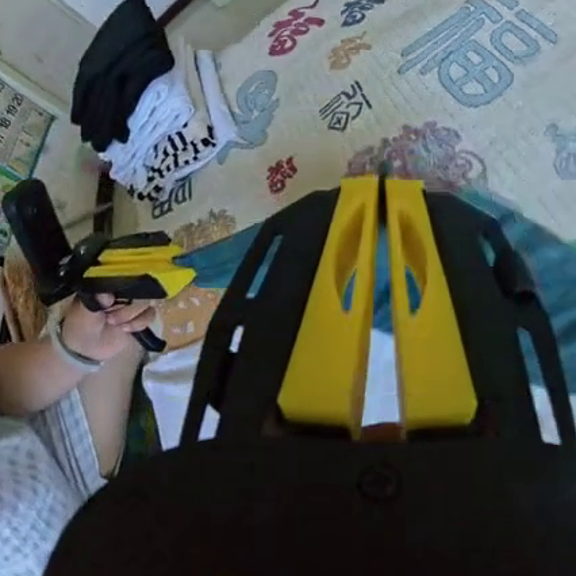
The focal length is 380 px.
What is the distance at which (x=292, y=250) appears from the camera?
0.304 ft

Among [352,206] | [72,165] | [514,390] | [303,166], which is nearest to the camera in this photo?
[514,390]

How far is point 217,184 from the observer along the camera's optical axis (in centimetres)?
48.2

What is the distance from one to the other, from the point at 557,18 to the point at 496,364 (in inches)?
14.58

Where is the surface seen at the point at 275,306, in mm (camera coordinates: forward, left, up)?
(83, 3, -4)

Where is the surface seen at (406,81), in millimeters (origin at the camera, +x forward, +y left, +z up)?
(325, -112, 203)

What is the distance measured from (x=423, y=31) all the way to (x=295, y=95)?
17.5 centimetres

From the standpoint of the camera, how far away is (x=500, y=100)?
259 mm

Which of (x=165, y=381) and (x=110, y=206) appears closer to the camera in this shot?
(x=165, y=381)

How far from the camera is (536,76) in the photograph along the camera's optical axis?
23.9 centimetres

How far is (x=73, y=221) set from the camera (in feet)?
4.98

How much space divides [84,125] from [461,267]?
0.49 meters

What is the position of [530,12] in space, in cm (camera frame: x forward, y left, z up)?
(24.6, -22.7, 26.0)

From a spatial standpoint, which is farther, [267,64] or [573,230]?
[267,64]

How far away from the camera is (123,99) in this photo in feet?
1.38

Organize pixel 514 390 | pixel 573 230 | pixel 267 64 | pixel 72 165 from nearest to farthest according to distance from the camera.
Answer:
pixel 514 390
pixel 573 230
pixel 267 64
pixel 72 165

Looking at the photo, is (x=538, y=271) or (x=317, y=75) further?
(x=317, y=75)

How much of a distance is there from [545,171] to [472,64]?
5.45 inches

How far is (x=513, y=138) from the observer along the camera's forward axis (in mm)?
248

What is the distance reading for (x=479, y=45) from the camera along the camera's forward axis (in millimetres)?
279

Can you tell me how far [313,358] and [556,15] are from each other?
0.39 m

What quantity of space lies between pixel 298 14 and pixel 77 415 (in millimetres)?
651

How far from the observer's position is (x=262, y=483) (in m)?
0.06
